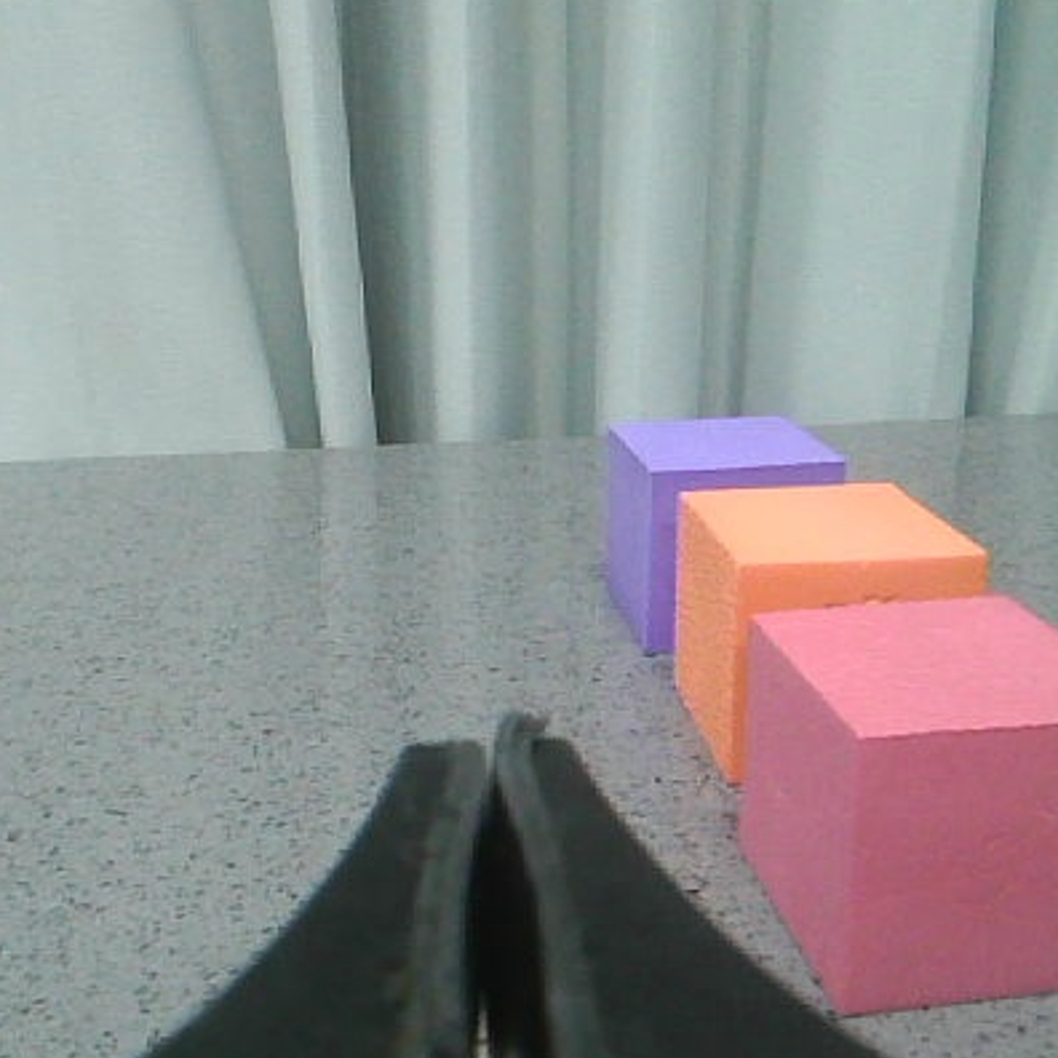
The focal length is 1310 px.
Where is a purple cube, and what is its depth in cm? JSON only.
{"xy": [661, 460], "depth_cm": 40.0}
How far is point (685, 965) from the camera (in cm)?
7.9
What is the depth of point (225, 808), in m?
0.32
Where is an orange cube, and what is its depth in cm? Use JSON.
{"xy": [821, 543], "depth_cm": 32.4}
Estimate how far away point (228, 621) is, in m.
0.44
